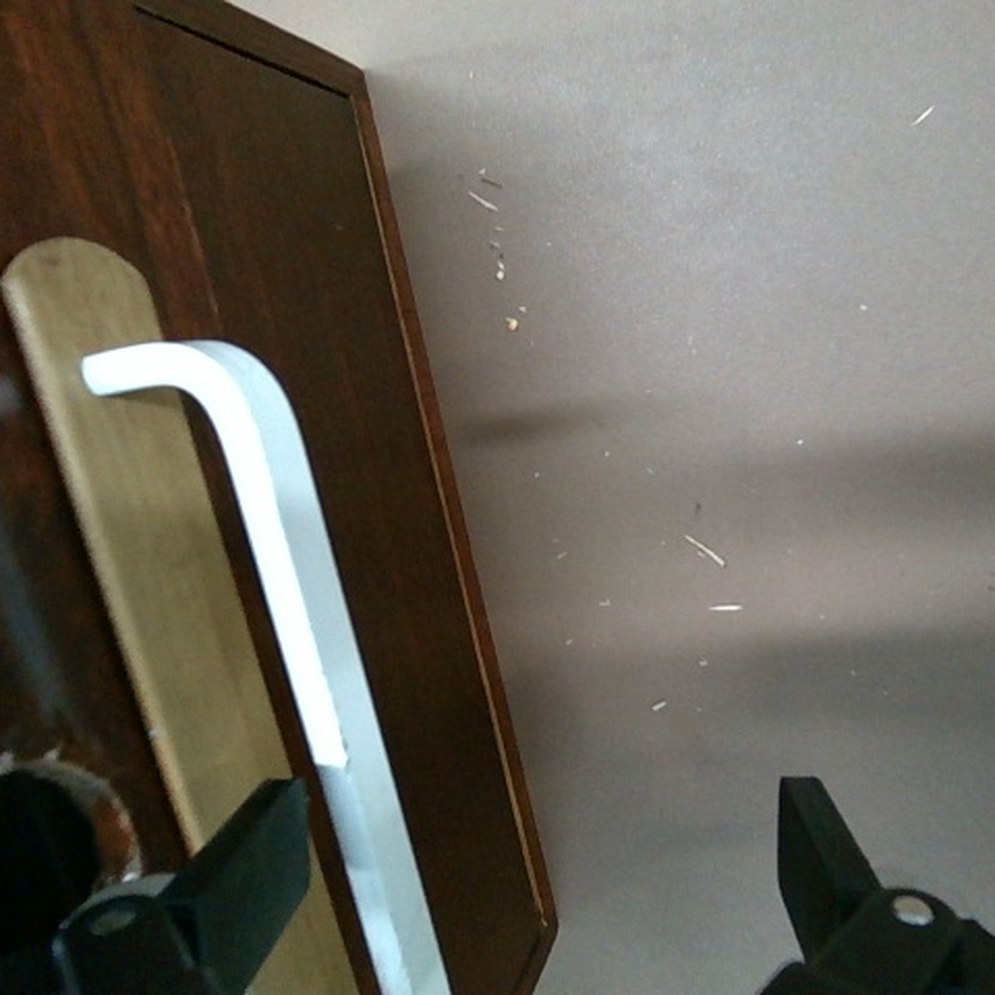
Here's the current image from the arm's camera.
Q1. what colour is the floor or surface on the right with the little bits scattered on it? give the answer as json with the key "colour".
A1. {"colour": "grey"}

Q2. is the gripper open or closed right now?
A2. the gripper is open, with its two fingers well apart.

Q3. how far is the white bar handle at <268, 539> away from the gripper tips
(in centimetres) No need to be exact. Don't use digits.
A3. Eight centimetres.

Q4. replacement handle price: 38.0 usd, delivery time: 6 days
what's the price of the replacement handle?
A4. 38.0 usd

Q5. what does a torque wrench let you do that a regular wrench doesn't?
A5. it lets you tighten a bolt to a specific, measured amount of torque.

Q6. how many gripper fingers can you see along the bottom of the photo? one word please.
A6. two

